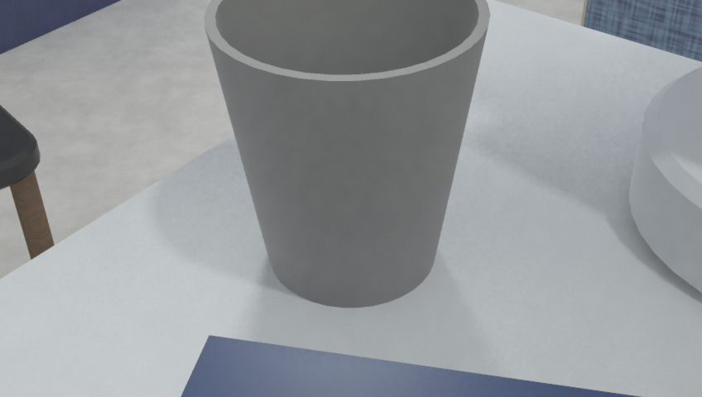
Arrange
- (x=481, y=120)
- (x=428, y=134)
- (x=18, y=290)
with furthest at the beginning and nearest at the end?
(x=481, y=120)
(x=18, y=290)
(x=428, y=134)

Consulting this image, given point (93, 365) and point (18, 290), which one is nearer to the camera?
point (93, 365)

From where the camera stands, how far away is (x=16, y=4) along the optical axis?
6.826 ft

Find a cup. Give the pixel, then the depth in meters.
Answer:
(348,136), 0.236 meters

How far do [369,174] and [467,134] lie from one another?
12.1 cm

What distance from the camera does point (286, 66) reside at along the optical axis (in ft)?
0.96

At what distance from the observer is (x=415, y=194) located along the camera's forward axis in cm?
25.7

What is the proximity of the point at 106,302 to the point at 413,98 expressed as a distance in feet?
0.39

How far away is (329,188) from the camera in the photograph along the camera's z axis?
9.79 inches

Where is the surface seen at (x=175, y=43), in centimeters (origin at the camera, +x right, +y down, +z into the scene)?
(-39.8, -35.1, 212.8)

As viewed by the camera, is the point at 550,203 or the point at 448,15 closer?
the point at 448,15

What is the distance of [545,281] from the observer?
0.956 feet

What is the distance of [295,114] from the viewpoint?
23.3 cm

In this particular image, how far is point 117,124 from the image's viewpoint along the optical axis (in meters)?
1.86

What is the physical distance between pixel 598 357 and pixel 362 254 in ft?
0.24

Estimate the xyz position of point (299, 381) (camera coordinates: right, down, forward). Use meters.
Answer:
(-0.011, 0.039, 0.198)

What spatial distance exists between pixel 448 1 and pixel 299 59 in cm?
5.1

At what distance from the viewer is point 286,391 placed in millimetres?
196
